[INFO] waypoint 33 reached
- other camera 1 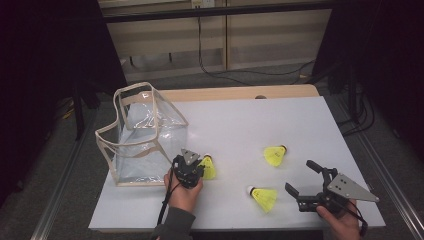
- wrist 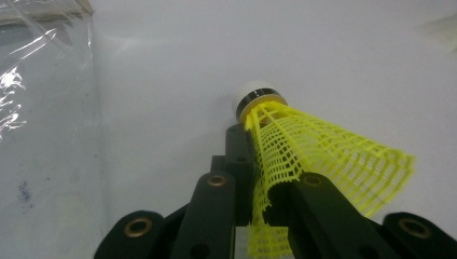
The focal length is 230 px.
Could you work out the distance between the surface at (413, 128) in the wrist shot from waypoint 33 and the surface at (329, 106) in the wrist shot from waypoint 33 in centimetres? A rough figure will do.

approx. 5 cm

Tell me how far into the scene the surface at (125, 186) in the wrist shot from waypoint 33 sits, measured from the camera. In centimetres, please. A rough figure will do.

approx. 12 cm

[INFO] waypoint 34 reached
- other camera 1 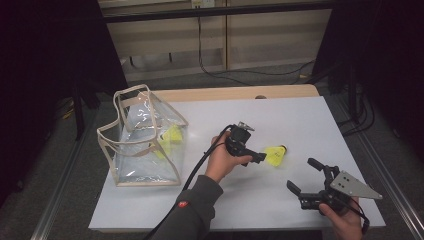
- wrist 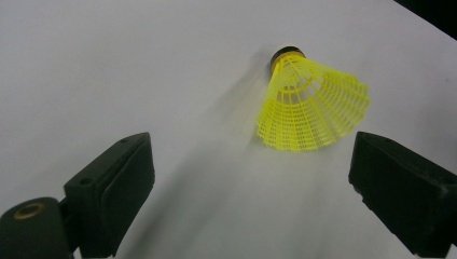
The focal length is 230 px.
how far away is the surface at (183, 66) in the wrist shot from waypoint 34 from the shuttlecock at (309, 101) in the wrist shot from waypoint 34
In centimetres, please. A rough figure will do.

approx. 10 cm

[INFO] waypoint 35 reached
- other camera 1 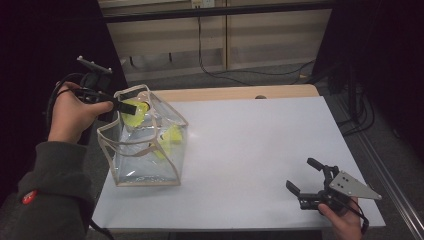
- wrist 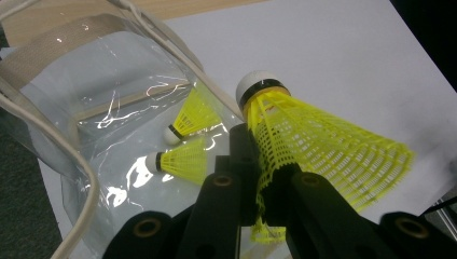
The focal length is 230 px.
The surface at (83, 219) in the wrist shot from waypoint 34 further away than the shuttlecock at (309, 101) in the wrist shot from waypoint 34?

no

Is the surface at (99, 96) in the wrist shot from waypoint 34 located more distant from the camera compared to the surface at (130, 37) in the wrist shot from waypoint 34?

no

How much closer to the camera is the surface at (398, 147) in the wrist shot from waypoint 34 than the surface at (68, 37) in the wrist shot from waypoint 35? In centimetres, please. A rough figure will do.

16 cm

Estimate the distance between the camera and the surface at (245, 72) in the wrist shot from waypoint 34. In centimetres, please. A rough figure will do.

approx. 19 cm

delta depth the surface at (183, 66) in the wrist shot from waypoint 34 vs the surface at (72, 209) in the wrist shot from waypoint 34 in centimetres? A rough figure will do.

approx. 11 cm

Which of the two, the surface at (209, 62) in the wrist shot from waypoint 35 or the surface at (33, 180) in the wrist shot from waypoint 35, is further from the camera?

the surface at (33, 180) in the wrist shot from waypoint 35

